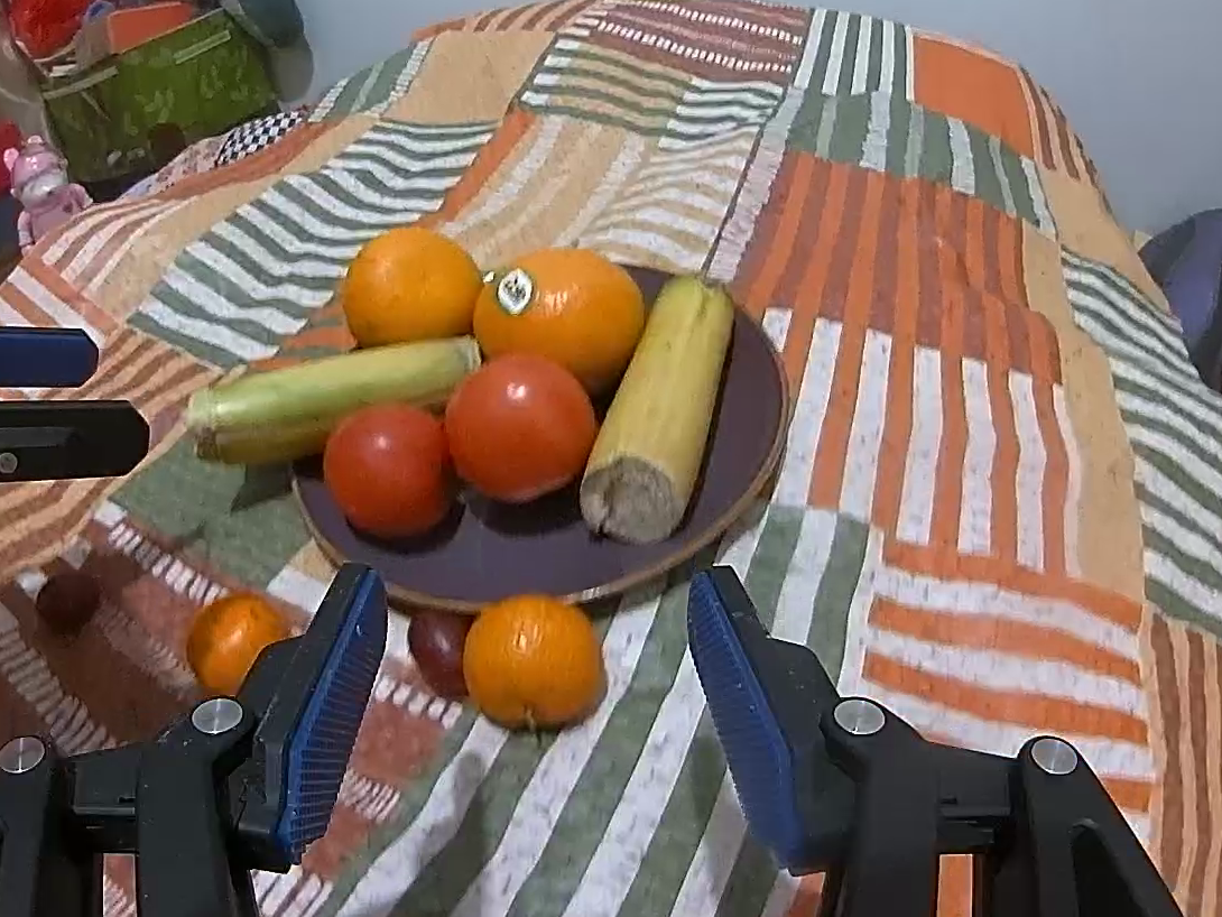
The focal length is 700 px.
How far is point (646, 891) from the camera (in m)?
0.137
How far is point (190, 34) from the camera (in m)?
1.262
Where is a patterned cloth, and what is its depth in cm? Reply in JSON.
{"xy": [1010, 520], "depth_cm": 20.7}
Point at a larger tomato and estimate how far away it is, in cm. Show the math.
Position in the image: (518, 418)
Edge pixels: (452, 454), (589, 399)
Apparent span = sqrt((589 - 452)^2 + (454 - 399)^2) = 148 px
Actual span: about 4.8 cm
Distance from the camera = focal length * actual span / apparent span = 700 * 4.8 / 148 = 22.7 cm
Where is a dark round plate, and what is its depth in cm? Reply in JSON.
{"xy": [493, 550], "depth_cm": 22.9}
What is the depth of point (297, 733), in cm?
7.5
